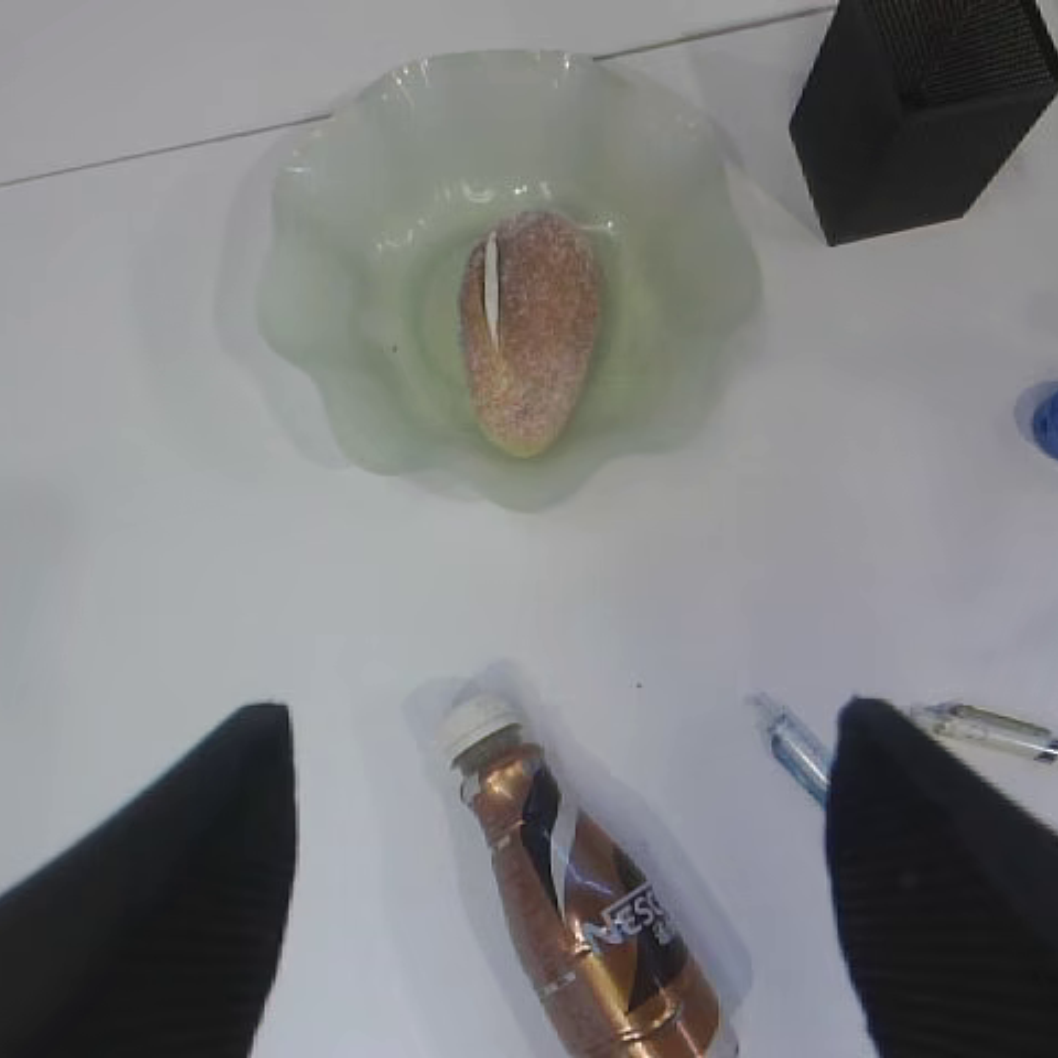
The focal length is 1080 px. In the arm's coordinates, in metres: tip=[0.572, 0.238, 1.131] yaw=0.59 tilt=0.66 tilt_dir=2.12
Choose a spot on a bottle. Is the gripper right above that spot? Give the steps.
Bottle: pixel (620, 986)
Going straight down, the gripper lands at: (522, 807)
Gap right in the image: about 0.035 m
Gap up in the image: about -0.061 m
Image right, in the arm's axes = (cos(yaw), sin(yaw)) = (cos(0.59), sin(0.59)) = (0.831, 0.556)
Image up, in the arm's axes = (-sin(yaw), cos(yaw)) = (-0.556, 0.831)
Move = gap right * image right + gap up * image up = 0.035 * (0.831, 0.556) + (-0.061) * (-0.556, 0.831) = (0.063, -0.031) m
Goal = tip + move = (0.572, 0.238) + (0.063, -0.031) = (0.635, 0.207) m
Length of the move = sqrt(0.063^2 + (-0.031)^2) = 0.070 m
Lined up (within 0.02 m)? 0.070 >= 0.02, so no
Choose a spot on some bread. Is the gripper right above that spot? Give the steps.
Bread: pixel (527, 347)
Going straight down, the gripper lands at: (522, 807)
Gap right in the image: about -0.001 m
Gap up in the image: about 0.185 m
Image right, in the arm's axes = (cos(yaw), sin(yaw)) = (cos(0.59), sin(0.59)) = (0.831, 0.556)
Image up, in the arm's axes = (-sin(yaw), cos(yaw)) = (-0.556, 0.831)
Move = gap right * image right + gap up * image up = -0.001 * (0.831, 0.556) + 0.185 * (-0.556, 0.831) = (-0.104, 0.153) m
Goal = tip + move = (0.572, 0.238) + (-0.104, 0.153) = (0.468, 0.391) m
Length of the move = sqrt((-0.104)^2 + 0.153^2) = 0.185 m
Lined up (within 0.02 m)? 0.185 >= 0.02, so no
